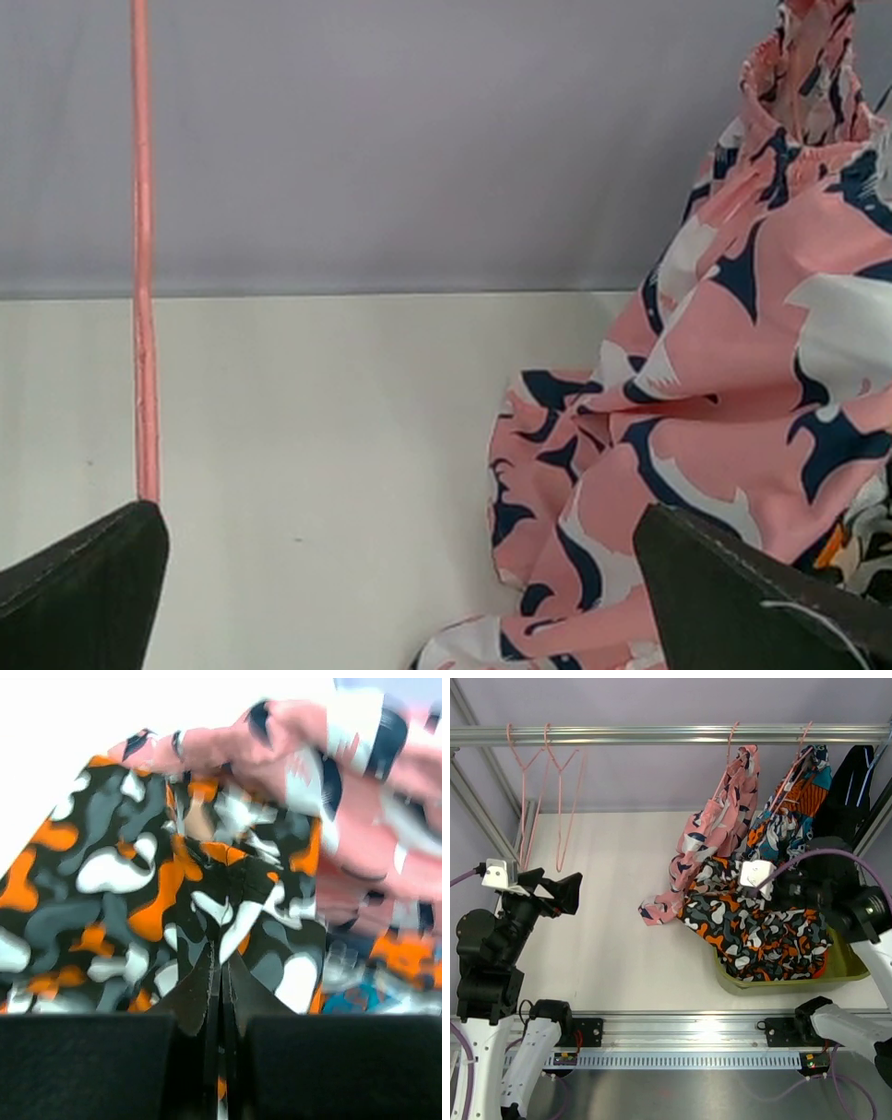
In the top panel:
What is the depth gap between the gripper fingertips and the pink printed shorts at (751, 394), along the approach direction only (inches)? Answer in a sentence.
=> Along the gripper's pointing direction, the pink printed shorts at (751, 394) lies ahead of the fingertips by 7.4 in.
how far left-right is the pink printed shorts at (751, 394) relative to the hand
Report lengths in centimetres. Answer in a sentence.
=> The TCP must translate sideways to align with the pink printed shorts at (751, 394), by 16.4 cm right.
